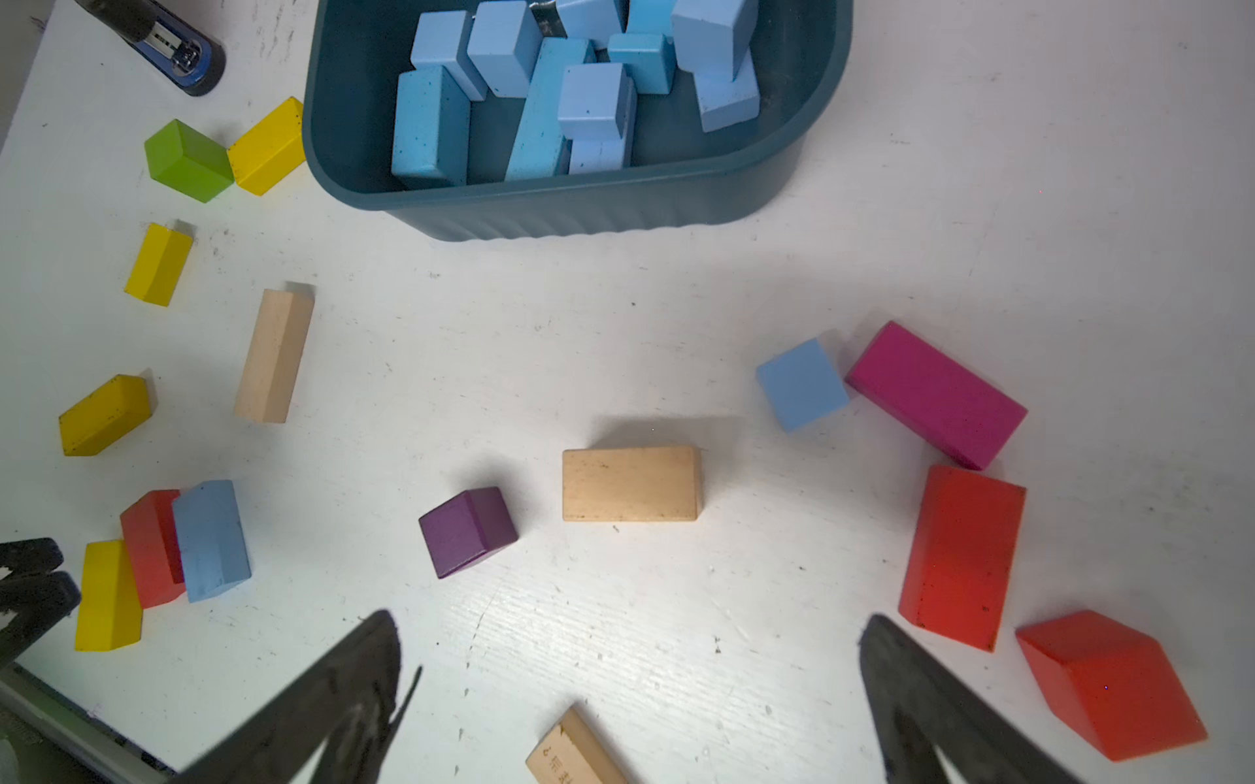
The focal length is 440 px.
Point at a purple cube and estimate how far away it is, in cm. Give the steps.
Location: (468, 526)
Edge pixels: (453, 498), (480, 559)
Apparent size = sqrt((480 - 453)^2 + (559 - 498)^2) = 67 px
Physical size: about 2.9 cm
Distance = focal length * physical size / apparent size = 440 * 2.9 / 67 = 19.0 cm
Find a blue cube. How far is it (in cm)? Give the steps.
Location: (799, 379)
Edge pixels: (770, 401), (835, 369)
Apparent size = sqrt((835 - 770)^2 + (401 - 369)^2) = 72 px
Physical size: about 3.0 cm
Distance = focal length * physical size / apparent size = 440 * 3.0 / 72 = 18.3 cm
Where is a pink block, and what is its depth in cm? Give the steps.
Location: (935, 396)
Edge pixels: (911, 429), (958, 364)
Apparent size = sqrt((958 - 911)^2 + (429 - 364)^2) = 80 px
Physical size: about 3.1 cm
Distance = focal length * physical size / apparent size = 440 * 3.1 / 80 = 17.1 cm
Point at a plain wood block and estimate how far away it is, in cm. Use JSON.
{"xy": [268, 382], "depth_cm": 26.4}
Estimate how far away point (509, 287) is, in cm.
24.9
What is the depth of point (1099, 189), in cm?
19.0
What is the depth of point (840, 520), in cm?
19.6
